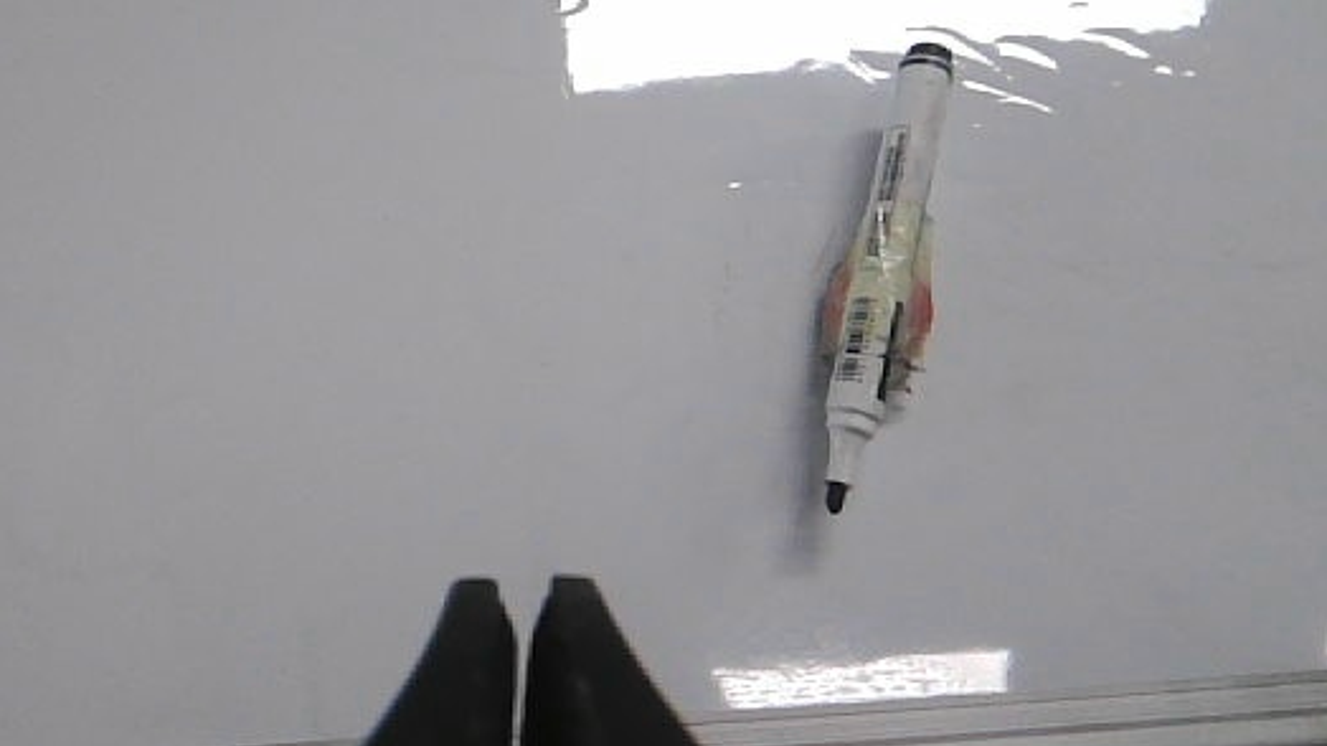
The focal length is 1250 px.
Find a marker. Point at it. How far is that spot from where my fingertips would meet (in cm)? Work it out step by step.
Where the fingertips would meet: pixel (517, 668), depth ≈ 11.6 cm
Marker: pixel (879, 305), depth ≈ 33.0 cm
Forward = object depth - fingertip depth = 33.0 - 11.6 = 21.4 cm
Right of the fingertips ≈ 9.4 cm
Down from the fingertips ≈ -3.5 cm
Straight-line distance = √(forward² + right² + down²) = √(21.4² + 9.4² + (-3.5)²) = 23.6 cm
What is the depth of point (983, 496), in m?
0.336
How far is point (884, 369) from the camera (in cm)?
32.4
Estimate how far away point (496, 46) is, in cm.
38.0
